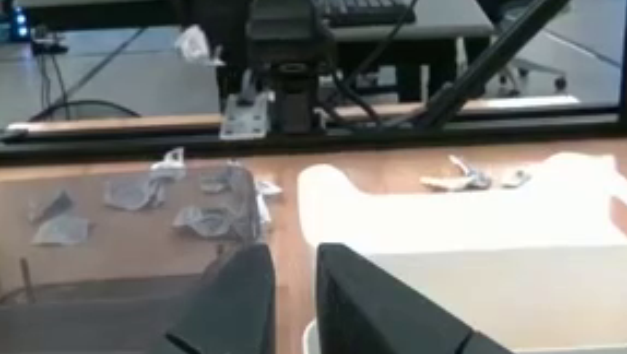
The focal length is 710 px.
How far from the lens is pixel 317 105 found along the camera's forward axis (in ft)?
2.557

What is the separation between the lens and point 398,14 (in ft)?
3.152

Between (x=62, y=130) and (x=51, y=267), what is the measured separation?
40.2cm

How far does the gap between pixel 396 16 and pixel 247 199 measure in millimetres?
560

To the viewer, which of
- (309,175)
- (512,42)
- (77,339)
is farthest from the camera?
(512,42)

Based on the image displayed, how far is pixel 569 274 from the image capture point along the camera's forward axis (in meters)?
0.384

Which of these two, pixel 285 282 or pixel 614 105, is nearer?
pixel 285 282

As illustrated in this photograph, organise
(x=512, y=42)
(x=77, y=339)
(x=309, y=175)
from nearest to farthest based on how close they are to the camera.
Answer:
(x=77, y=339) → (x=309, y=175) → (x=512, y=42)

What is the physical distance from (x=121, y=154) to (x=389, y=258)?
1.553ft

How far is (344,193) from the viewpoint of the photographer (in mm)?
487

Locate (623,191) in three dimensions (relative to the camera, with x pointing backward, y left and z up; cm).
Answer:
(-46.2, -18.9, -0.8)

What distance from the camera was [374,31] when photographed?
93.6 cm

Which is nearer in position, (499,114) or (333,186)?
(333,186)

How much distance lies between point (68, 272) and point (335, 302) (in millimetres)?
417

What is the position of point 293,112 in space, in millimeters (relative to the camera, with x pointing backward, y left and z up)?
(-763, 23, 70)

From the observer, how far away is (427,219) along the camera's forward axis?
1.601 feet

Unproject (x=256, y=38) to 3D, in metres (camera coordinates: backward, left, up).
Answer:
(-0.710, 0.059, 0.141)

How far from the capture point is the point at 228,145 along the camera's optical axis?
764mm

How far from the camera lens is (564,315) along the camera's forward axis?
15.56 inches

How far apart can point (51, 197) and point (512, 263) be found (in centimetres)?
29.2

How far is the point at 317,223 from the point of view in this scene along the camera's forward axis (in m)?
0.428

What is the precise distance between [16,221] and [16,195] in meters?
0.019
